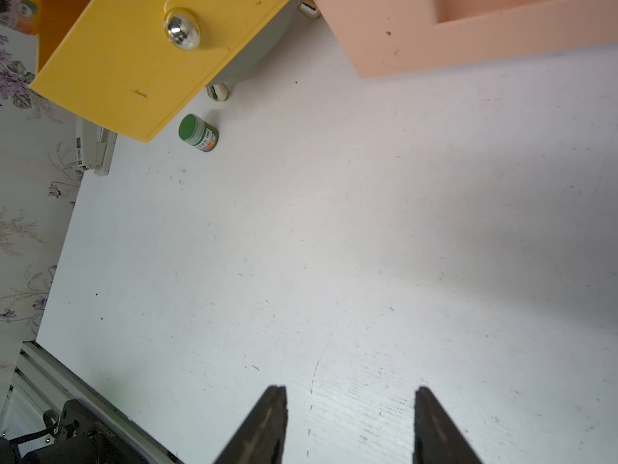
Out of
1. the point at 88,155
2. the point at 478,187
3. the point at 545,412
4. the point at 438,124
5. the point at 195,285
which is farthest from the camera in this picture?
the point at 88,155

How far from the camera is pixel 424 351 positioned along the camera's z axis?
21.3cm

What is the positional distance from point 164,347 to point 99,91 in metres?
0.267

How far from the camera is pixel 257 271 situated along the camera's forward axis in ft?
1.041

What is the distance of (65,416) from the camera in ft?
1.428

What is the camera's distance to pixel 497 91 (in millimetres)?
219

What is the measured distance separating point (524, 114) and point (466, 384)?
7.64 inches

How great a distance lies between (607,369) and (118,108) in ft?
1.330

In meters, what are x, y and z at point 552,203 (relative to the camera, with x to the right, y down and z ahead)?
(0.172, -0.019, 0.185)

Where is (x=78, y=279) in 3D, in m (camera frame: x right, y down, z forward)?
(-0.374, 0.074, 0.520)

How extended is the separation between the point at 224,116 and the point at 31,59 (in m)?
0.416

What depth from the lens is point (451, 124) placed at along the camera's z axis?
23.4 centimetres

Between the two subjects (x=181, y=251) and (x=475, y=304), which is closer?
(x=475, y=304)

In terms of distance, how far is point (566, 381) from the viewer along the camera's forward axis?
0.164 meters

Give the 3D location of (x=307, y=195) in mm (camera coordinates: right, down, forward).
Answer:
(1, -35, 301)

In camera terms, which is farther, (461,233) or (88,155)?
(88,155)

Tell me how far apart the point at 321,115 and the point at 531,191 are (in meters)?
0.209

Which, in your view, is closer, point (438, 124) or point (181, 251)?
point (438, 124)

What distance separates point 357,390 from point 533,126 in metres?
0.239

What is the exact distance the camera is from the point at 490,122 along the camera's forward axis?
8.55 inches

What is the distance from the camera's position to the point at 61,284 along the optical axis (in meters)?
0.547

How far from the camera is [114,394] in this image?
41.0cm

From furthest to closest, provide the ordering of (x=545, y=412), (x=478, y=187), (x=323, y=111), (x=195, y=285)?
(x=195, y=285), (x=323, y=111), (x=478, y=187), (x=545, y=412)
